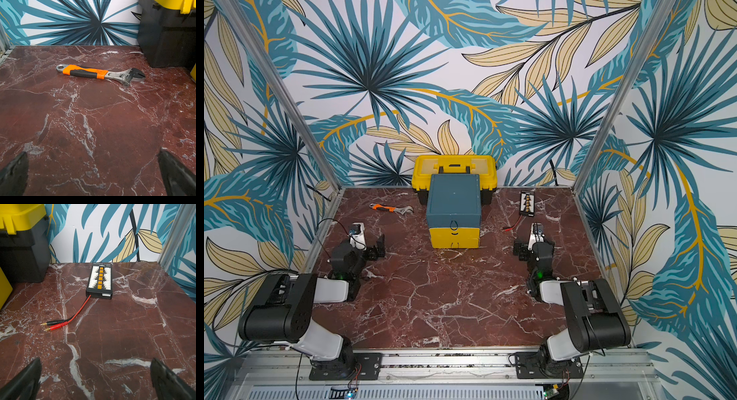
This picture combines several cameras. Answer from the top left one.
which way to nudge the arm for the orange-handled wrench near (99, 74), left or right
right
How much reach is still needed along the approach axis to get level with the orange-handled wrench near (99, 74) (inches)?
8.2 inches
